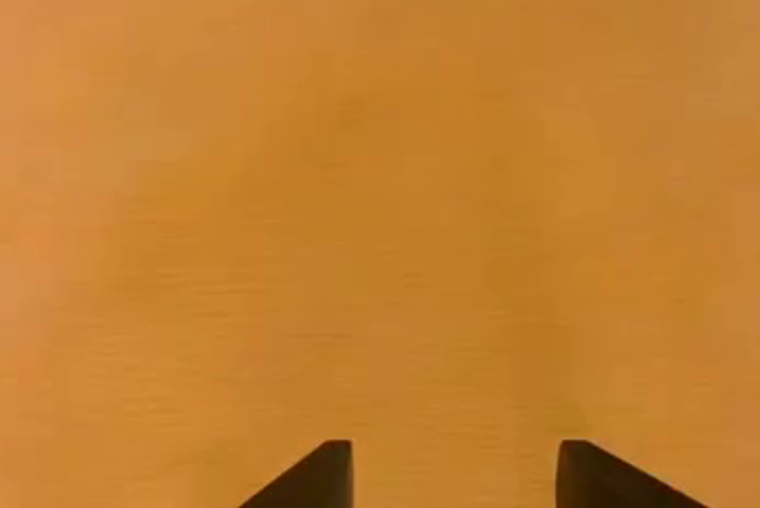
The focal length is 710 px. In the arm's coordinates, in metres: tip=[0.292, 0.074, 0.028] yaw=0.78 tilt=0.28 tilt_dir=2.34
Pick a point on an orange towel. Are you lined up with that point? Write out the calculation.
Orange towel: at (405, 210)
Spot straight below the gripper: (447, 419)
Error right in the picture ~ -0.009 m
Error up in the picture ~ 0.042 m
Picture right, in the arm's axes = (cos(yaw), sin(yaw)) = (cos(0.78), sin(0.78)) = (0.711, 0.703)
Picture up, in the arm's axes = (-sin(yaw), cos(yaw)) = (-0.703, 0.711)
Move = error right * picture right + error up * picture up = -0.009 * (0.711, 0.703) + 0.042 * (-0.703, 0.711) = (-0.036, 0.024) m
Target = tip + move = (0.292, 0.074) + (-0.036, 0.024) = (0.256, 0.098) m
Length of the move = sqrt((-0.036)**2 + 0.024**2) = 0.043 m
Lined up (within 0.02 m)? 0.043 >= 0.02, so no
